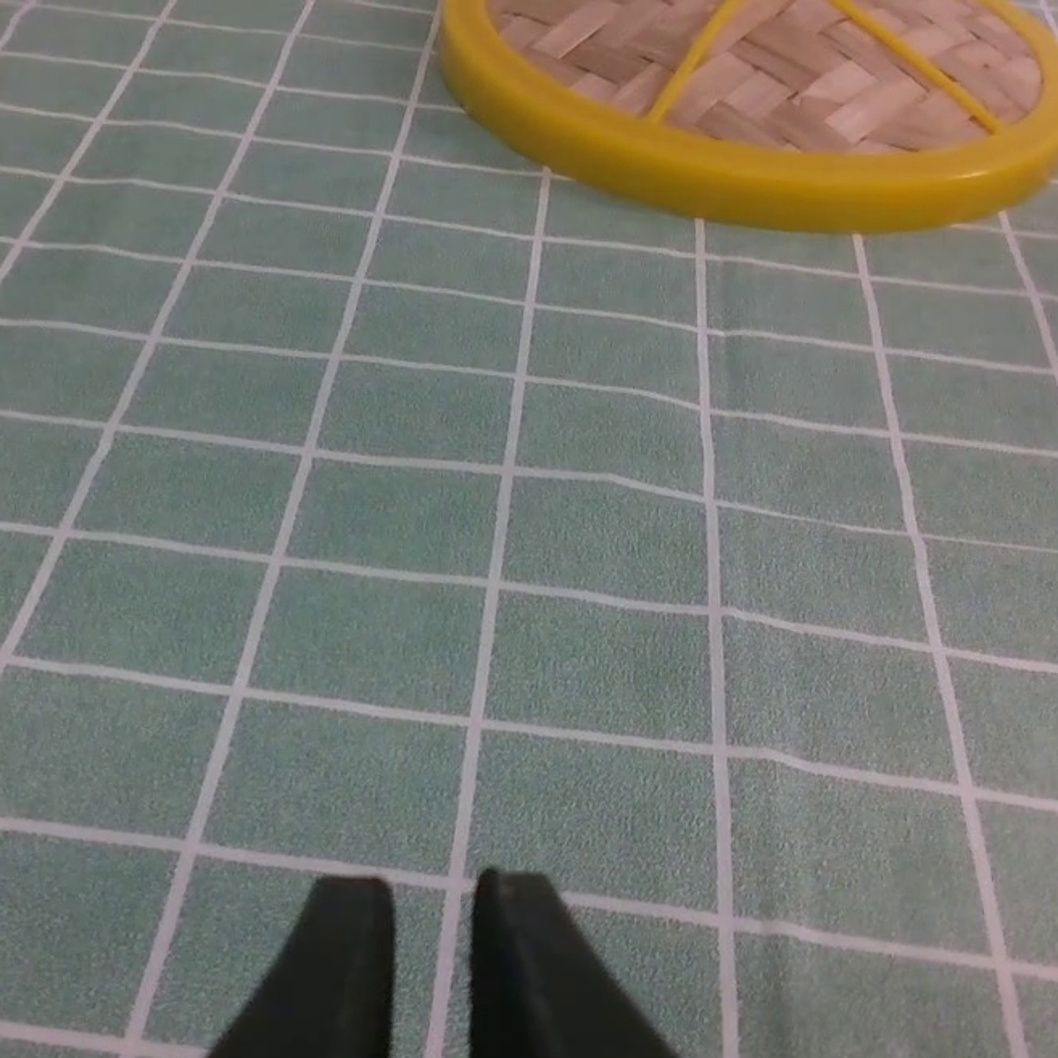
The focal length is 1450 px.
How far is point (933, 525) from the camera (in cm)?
34.9
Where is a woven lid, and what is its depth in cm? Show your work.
Position in the image: (817, 74)
Edge pixels: (549, 76), (1041, 76)
Size in pixels = 1041 - 549 = 492 px
Actual size ≈ 17.2 cm
Depth = focal length * actual size / size in pixels = 1450 * 17.2 / 492 = 50.7 cm
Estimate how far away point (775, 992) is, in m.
0.251
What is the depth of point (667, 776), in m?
0.284
